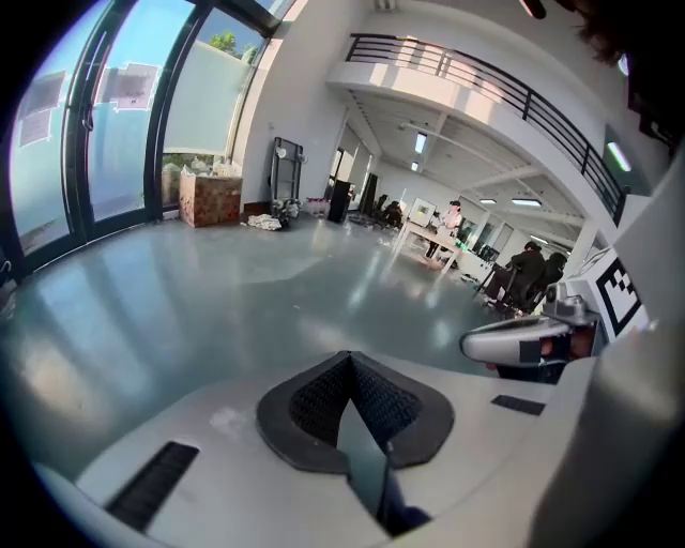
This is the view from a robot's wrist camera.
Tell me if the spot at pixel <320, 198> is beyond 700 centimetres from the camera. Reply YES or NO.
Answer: NO
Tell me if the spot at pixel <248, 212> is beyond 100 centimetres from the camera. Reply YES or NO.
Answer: YES
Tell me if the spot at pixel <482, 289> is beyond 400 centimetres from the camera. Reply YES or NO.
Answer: NO
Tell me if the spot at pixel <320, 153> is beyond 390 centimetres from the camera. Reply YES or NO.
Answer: NO
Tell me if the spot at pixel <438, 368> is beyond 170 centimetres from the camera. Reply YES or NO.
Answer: NO
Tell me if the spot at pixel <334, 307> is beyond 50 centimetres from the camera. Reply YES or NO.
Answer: YES
